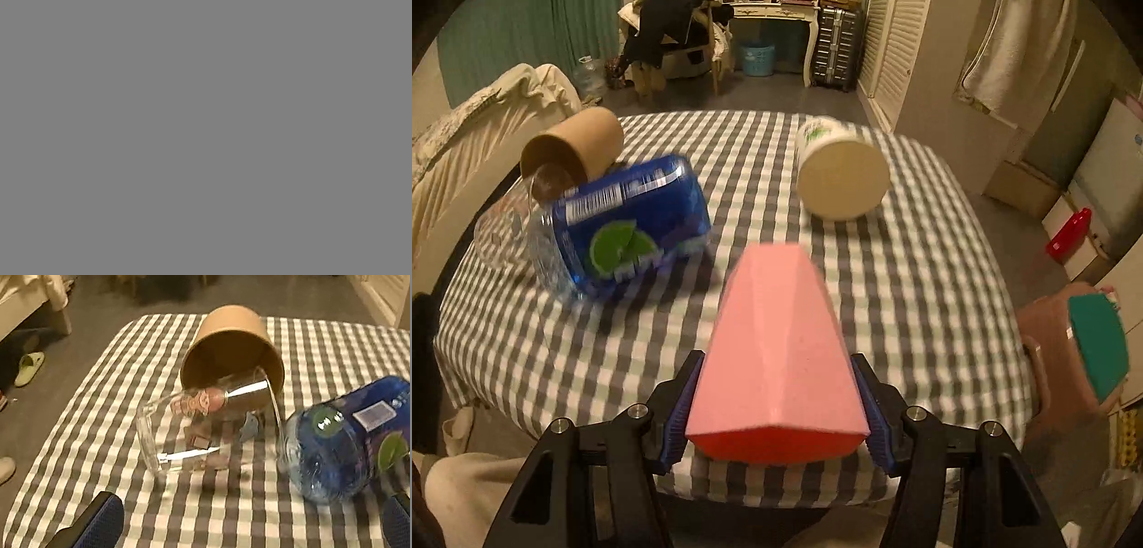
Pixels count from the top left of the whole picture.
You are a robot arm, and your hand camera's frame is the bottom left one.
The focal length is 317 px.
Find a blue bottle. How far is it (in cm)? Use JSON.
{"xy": [356, 439], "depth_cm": 18.7}
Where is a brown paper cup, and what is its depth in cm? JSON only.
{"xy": [233, 352], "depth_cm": 26.8}
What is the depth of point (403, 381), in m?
0.24
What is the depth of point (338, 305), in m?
1.79
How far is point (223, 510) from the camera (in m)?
0.21
